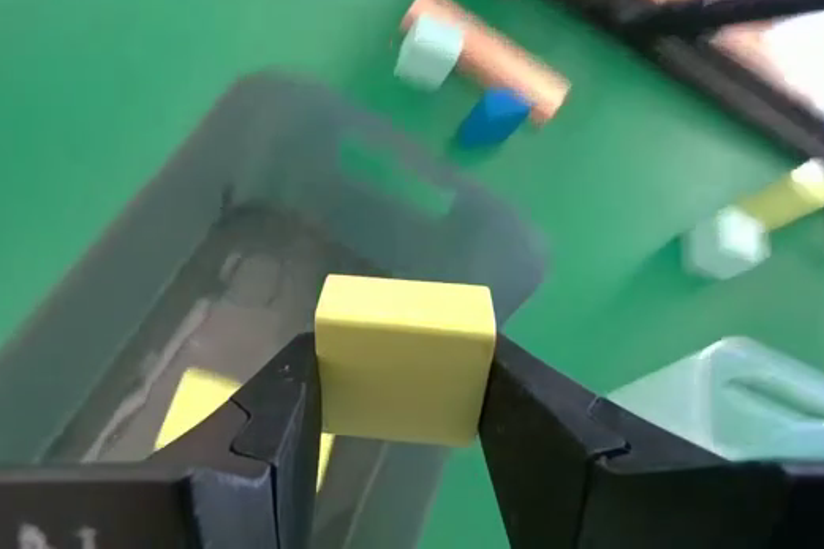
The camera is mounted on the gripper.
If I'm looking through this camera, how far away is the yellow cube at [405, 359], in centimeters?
9.1
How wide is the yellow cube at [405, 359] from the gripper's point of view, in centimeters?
3.0
